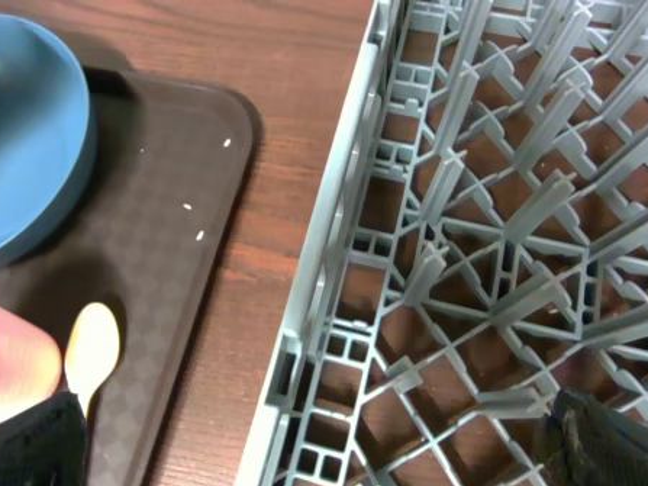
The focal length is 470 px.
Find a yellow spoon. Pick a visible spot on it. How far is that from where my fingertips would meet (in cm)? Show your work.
Where the fingertips would meet: at (306, 432), depth: about 9.5 cm
Yellow spoon: at (94, 346), depth: about 29.4 cm
Forward = object depth - fingertip depth = 29.4 - 9.5 = 19.9 cm
Right of the fingertips: about -13.3 cm
Down from the fingertips: about 2.0 cm
Distance = sqrt(forward^2 + right^2 + down^2) = sqrt(19.9^2 + (-13.3)^2 + 2.0^2) = 24.0 cm
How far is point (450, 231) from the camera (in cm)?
30.2
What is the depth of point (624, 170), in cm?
28.0
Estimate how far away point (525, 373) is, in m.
0.27
